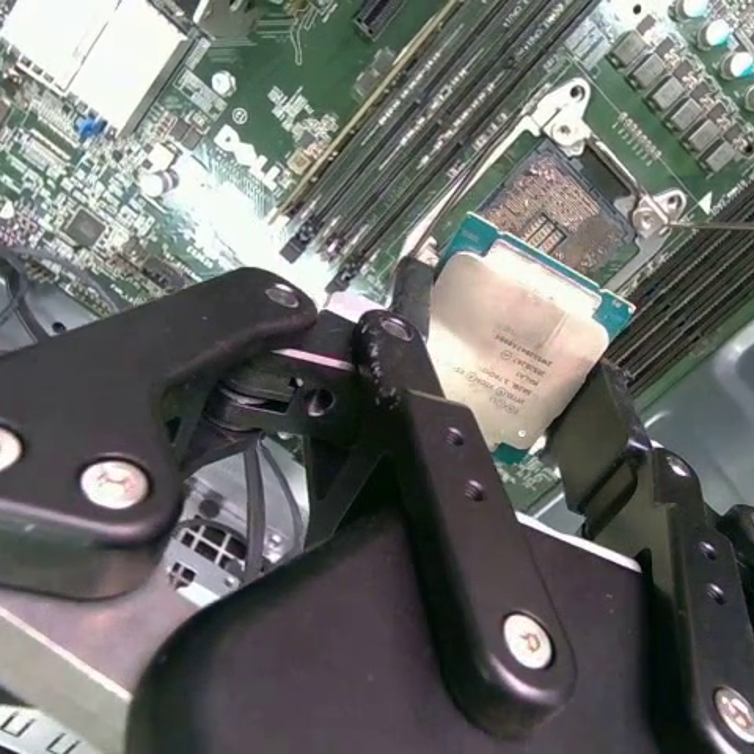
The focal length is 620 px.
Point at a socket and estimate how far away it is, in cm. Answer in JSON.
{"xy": [567, 212], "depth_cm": 24.0}
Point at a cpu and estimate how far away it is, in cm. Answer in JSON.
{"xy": [520, 347], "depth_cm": 14.3}
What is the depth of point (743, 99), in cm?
22.6
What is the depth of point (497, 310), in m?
0.139
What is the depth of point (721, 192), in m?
0.241
